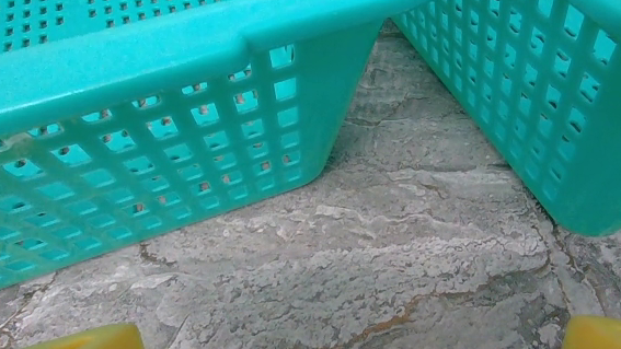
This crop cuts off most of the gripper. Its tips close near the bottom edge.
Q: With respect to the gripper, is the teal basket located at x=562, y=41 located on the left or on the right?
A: Right
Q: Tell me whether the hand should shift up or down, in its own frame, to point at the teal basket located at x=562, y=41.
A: Up
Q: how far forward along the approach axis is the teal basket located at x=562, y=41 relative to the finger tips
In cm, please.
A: 4.5 cm
